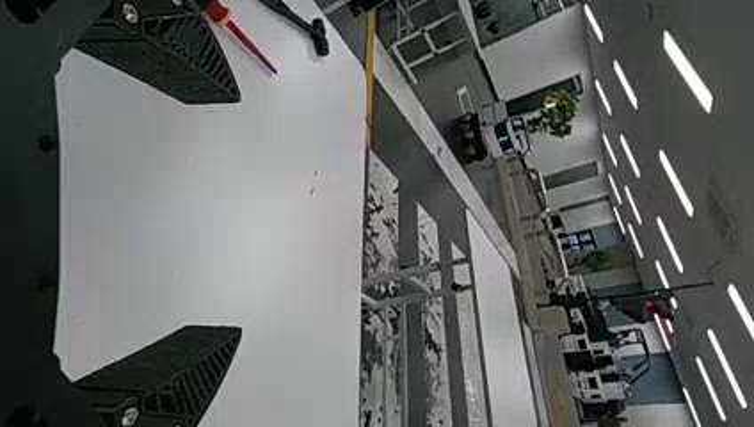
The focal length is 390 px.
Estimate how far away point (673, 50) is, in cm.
454.0
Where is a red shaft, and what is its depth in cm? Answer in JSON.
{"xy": [232, 25], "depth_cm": 50.5}
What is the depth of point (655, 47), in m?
5.279
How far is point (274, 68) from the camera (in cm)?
57.3
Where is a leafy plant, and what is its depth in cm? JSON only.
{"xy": [555, 116], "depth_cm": 775.6}
